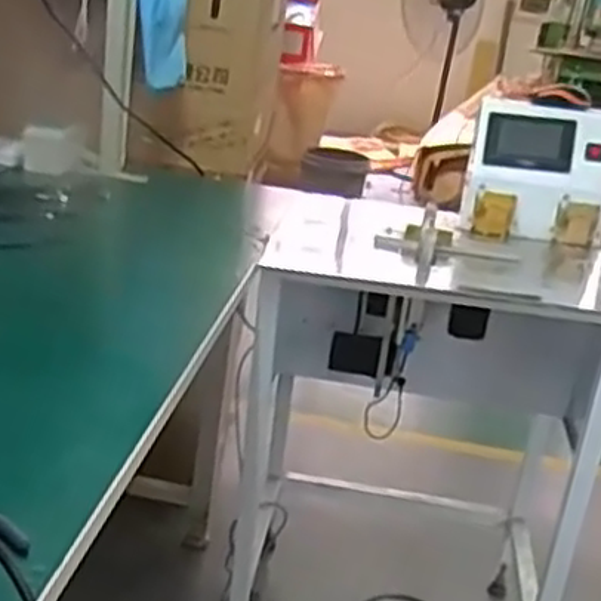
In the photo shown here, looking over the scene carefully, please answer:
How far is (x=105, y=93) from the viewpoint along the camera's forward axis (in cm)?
157.9

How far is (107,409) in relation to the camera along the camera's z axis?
166.3 cm

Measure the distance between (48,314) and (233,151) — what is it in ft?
1.668

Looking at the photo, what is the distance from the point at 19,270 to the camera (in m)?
1.400

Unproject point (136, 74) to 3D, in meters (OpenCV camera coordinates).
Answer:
(-0.279, -0.382, 1.573)

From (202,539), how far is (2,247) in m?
0.792

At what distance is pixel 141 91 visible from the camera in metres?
1.645

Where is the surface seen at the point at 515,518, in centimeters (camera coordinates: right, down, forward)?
(41.6, 42.3, 175.6)

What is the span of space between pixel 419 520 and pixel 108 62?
1072 millimetres

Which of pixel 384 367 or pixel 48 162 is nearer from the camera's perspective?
pixel 384 367

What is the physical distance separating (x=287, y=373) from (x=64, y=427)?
1.398 ft

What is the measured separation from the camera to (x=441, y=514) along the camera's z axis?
6.089ft

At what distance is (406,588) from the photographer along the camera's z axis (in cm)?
186.5

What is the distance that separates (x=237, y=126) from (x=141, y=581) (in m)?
0.969

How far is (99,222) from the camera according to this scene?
149.9cm

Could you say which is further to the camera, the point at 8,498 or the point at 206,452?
the point at 206,452

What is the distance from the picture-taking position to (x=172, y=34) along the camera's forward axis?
1593 millimetres

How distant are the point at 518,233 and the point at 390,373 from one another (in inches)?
12.10

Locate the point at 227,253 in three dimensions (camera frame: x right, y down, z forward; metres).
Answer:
(-0.146, -0.091, 1.814)

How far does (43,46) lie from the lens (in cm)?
185.2

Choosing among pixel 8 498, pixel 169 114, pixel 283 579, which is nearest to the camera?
pixel 8 498

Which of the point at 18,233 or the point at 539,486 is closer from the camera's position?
the point at 18,233

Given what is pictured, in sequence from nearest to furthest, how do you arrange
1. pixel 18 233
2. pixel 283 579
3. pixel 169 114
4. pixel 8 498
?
pixel 18 233
pixel 8 498
pixel 169 114
pixel 283 579
